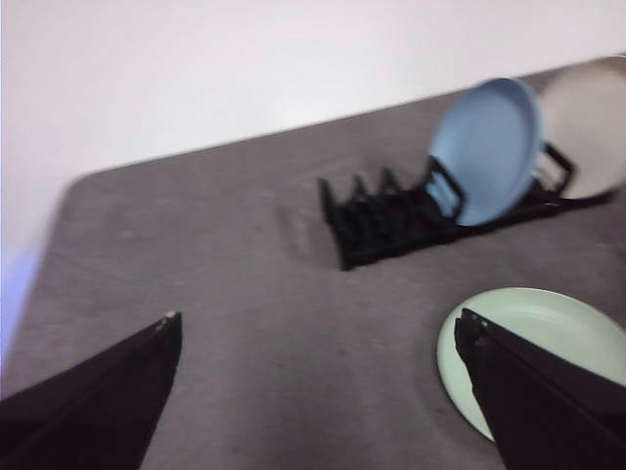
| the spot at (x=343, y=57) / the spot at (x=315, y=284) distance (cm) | 46.6 |
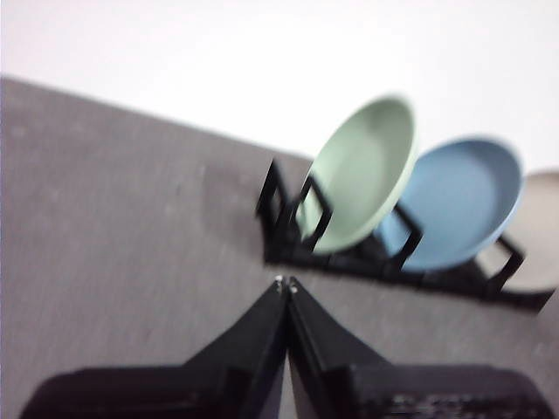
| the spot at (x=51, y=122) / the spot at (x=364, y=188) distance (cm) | 45.5 |
